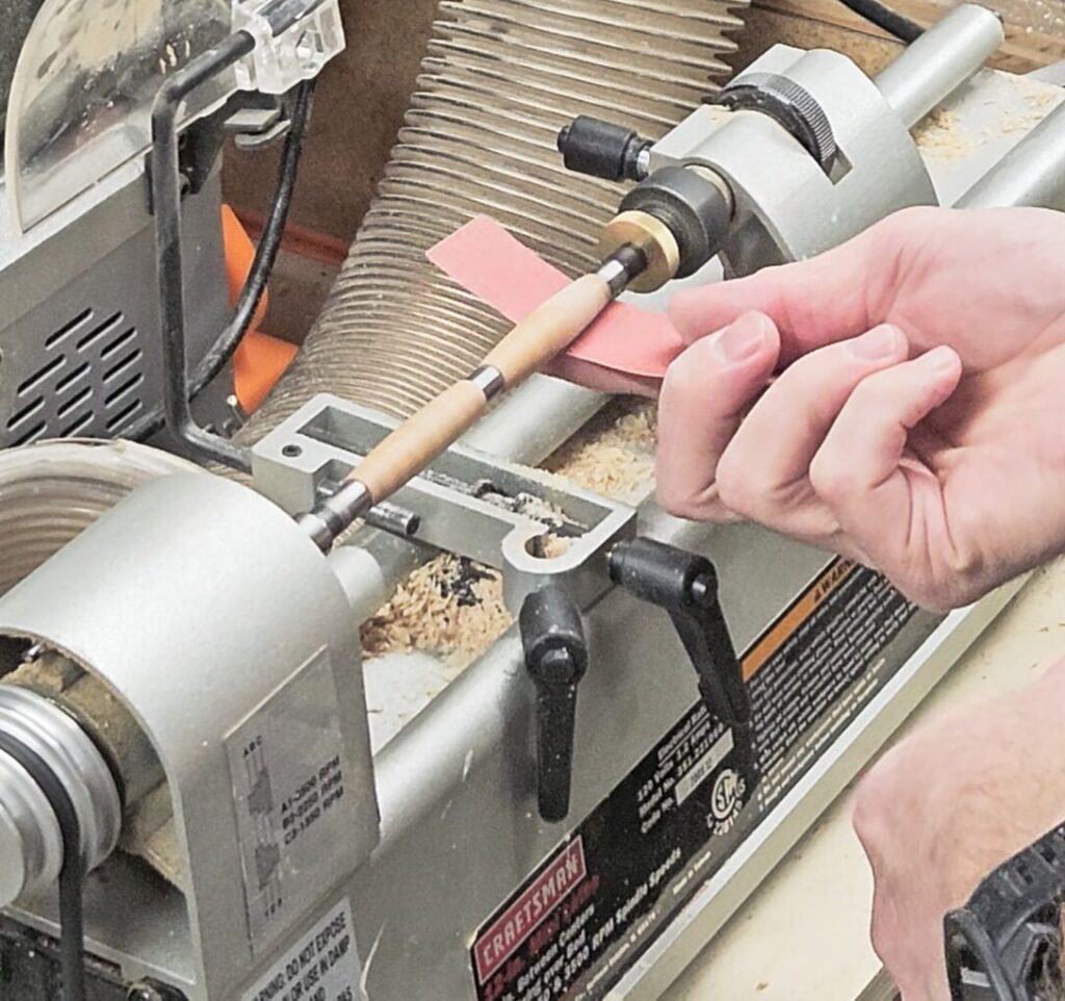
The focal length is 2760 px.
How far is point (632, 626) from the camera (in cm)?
81.3
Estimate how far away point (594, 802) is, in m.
0.823
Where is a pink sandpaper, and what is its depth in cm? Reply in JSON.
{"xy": [537, 284], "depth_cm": 84.8}
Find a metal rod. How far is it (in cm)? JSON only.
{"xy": [174, 250], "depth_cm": 88.6}
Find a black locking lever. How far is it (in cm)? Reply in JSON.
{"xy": [694, 627], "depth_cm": 78.5}
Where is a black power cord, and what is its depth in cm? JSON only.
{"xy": [255, 272], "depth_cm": 99.8}
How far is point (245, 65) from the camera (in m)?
0.919
